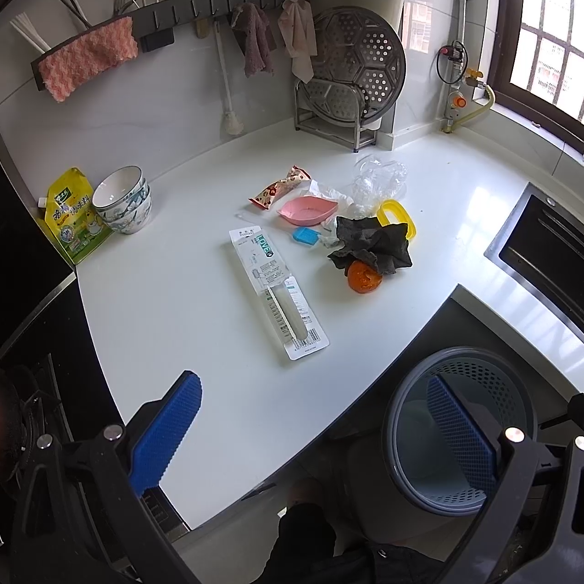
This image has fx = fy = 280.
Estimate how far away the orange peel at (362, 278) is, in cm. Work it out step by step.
Real size ≈ 4.7 cm
Endpoints: (346, 269), (377, 287)
Apparent size = √((377 − 346)² + (287 − 269)²) = 36 px
Depth = focal length × real size / apparent size = 280 × 4.7 / 36 = 36.6 cm
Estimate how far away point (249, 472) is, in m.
0.25
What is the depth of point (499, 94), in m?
0.59
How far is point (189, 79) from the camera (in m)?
0.42
